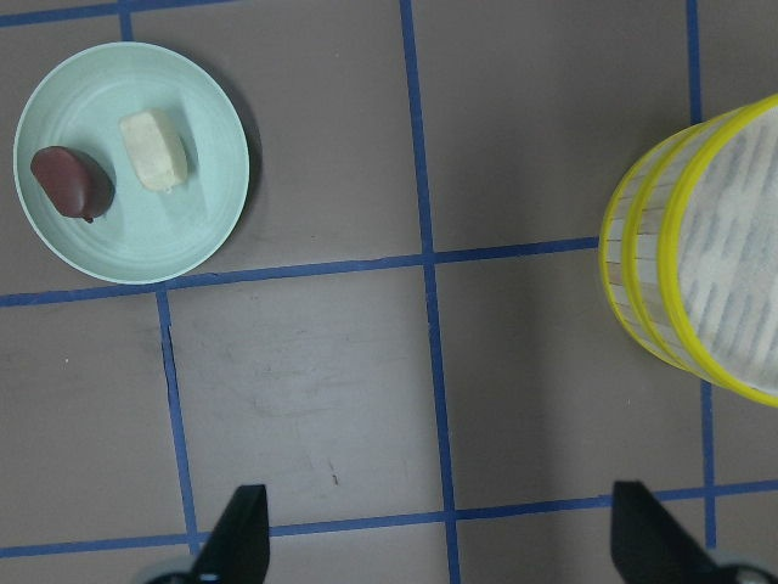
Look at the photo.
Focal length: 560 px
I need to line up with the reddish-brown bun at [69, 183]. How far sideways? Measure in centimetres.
left by 27.6 centimetres
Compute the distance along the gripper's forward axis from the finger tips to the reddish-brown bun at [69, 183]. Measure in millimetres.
311 millimetres
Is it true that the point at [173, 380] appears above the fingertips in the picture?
yes
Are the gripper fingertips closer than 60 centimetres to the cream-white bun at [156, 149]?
yes
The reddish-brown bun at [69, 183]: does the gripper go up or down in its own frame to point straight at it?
up
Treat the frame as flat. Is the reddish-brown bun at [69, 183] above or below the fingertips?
above
